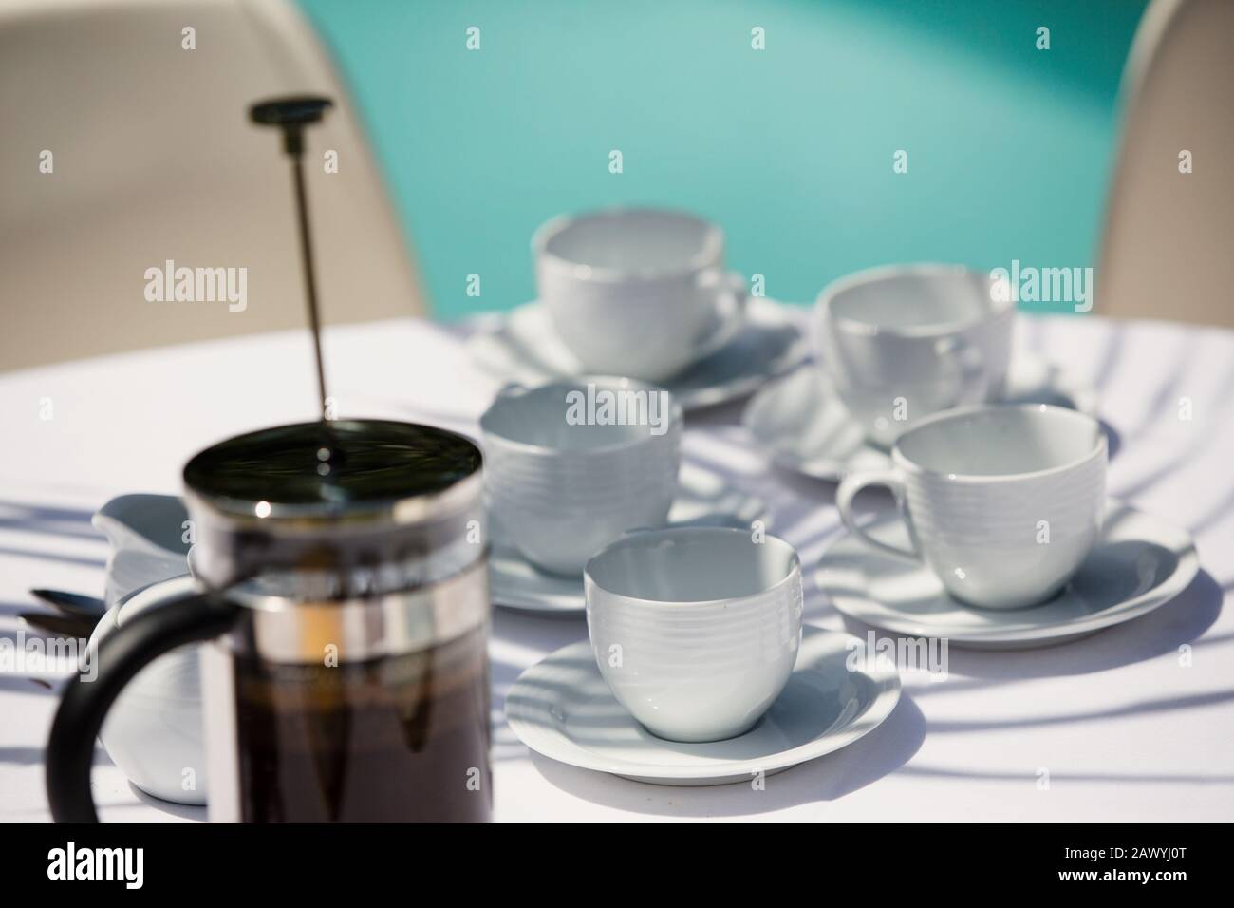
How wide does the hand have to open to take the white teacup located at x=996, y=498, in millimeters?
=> 118 mm
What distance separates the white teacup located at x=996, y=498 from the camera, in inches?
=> 40.4 in
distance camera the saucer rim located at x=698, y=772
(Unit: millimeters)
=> 907 mm
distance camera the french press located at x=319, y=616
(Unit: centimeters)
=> 75.7 cm
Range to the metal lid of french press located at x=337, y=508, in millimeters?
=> 753 mm
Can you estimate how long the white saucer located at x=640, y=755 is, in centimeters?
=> 15.7 cm
